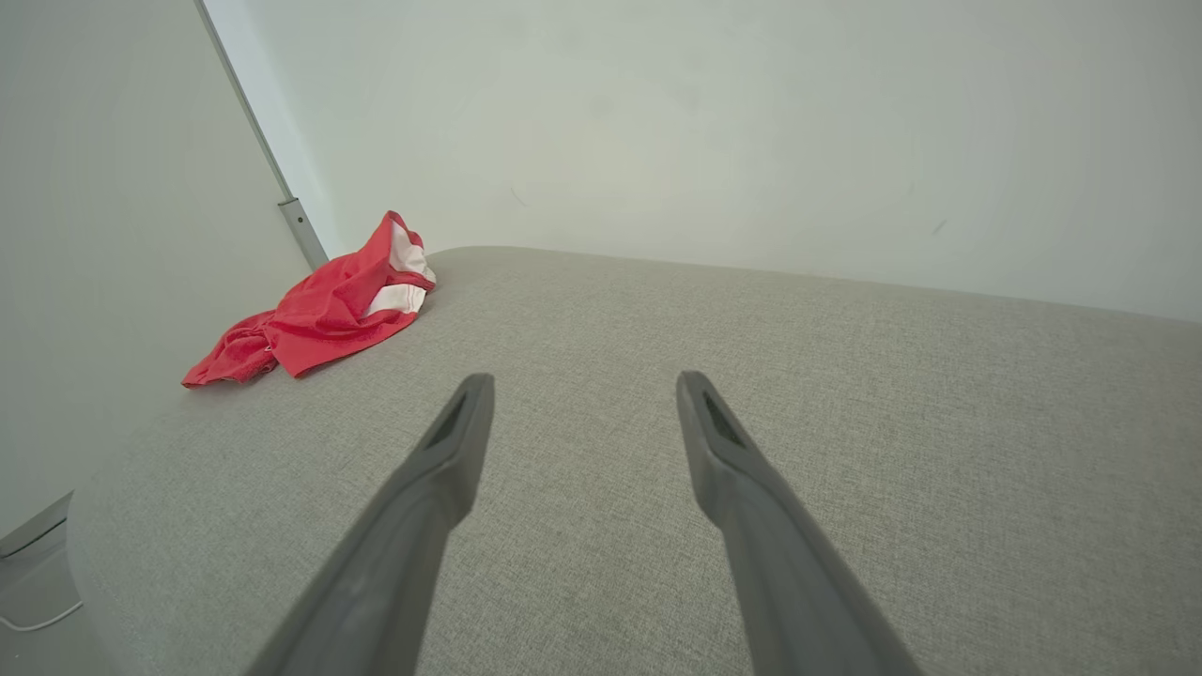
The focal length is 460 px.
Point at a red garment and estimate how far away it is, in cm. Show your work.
Position in the image: (319, 327)
Edge pixels: (243, 382), (423, 250)
Size in the image = √((423 - 243)² + (382 - 250)²) = 223 px
True size ≈ 19.1 cm
Distance from the camera = focal length × true size / size in the image = 460 × 19.1 / 223 = 39.4 cm
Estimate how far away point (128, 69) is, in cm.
71.6
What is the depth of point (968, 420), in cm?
22.0
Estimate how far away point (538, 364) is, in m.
0.314
